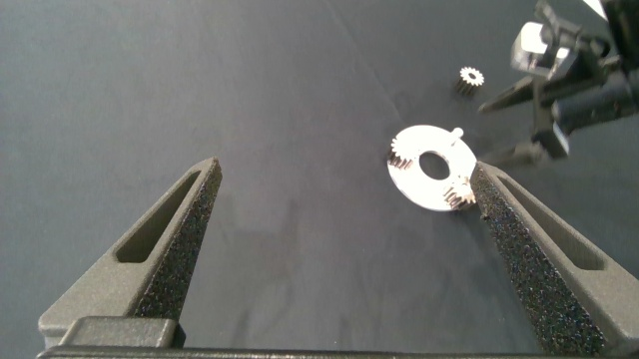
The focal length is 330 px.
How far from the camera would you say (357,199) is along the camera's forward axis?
0.429m

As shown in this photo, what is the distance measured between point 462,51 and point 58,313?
69.7 cm

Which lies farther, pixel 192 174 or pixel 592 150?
pixel 592 150

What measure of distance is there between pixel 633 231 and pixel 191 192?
631 millimetres

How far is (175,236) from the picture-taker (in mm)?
85

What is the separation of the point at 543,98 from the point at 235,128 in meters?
0.383

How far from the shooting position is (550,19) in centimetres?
33.0

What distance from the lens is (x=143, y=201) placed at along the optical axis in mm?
384

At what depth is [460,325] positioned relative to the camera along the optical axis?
372 mm

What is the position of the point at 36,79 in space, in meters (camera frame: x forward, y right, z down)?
(0.445, -0.392, -0.139)

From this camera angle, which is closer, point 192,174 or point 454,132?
point 192,174

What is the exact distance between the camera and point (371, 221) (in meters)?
0.418

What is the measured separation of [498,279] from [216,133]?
0.417m

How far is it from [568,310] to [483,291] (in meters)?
0.367

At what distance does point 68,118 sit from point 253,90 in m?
0.247

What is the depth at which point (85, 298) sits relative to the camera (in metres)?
0.069

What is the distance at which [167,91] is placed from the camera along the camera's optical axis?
0.468 m

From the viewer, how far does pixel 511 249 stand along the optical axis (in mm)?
99

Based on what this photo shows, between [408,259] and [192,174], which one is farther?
[408,259]

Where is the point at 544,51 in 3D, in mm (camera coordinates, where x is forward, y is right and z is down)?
(338, 237, -135)

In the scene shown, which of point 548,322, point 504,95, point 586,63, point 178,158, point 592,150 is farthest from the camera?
point 592,150

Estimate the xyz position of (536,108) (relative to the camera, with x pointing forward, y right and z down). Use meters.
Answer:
(0.373, 0.252, -0.083)

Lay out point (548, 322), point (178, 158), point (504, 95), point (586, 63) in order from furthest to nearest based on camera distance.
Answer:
1. point (504, 95)
2. point (178, 158)
3. point (586, 63)
4. point (548, 322)
